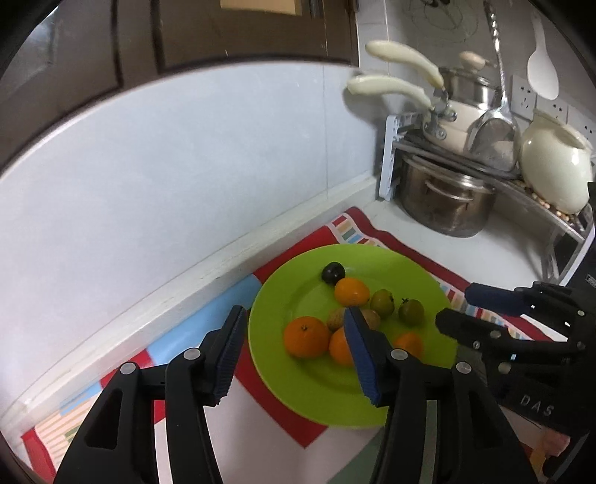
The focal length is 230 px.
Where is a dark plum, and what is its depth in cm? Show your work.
Position in the image: (332, 273)
Opposite edges: (324, 281), (342, 265)
Size in pixels = sqrt((342 - 324)**2 + (281 - 265)**2) = 24 px
Real size ~ 2.8 cm
Depth = focal length * real size / size in pixels = 230 * 2.8 / 24 = 26.8 cm
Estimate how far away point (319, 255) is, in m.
0.287
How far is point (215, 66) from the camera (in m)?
0.181
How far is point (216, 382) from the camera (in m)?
0.069
